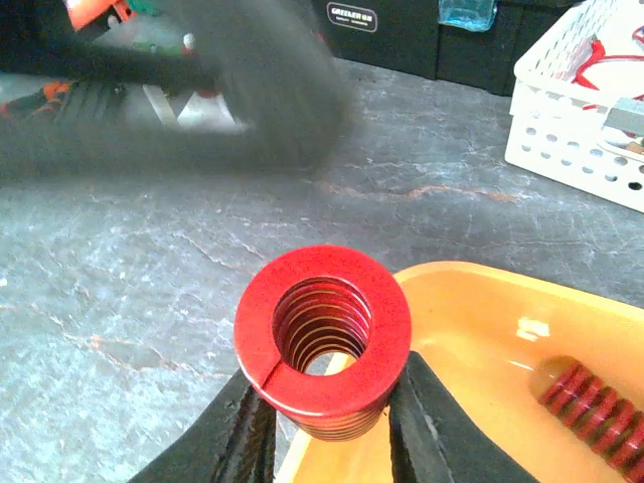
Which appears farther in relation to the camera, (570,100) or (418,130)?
(418,130)

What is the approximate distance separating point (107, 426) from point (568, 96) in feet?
1.11

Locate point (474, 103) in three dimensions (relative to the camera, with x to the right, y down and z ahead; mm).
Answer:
(144, -127, 361)

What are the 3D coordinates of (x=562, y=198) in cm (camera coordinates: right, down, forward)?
(17.7, -3.0, 28.2)

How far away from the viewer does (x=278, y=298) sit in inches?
3.20

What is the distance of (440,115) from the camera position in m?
0.36

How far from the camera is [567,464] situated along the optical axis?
0.19 meters

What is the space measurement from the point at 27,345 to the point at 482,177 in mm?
360

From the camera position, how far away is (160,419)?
0.758 ft

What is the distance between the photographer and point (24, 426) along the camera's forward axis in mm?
241

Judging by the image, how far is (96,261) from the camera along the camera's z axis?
12.42 inches

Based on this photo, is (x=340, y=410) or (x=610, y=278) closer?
(x=340, y=410)

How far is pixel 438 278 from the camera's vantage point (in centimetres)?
19.1

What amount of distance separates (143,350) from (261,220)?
127 millimetres

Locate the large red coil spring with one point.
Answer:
[322,337]

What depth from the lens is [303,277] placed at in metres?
0.08

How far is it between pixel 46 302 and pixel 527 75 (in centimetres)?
37.6

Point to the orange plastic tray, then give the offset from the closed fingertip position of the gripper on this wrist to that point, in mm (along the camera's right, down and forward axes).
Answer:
(483, 333), offset (89, 18, 118)
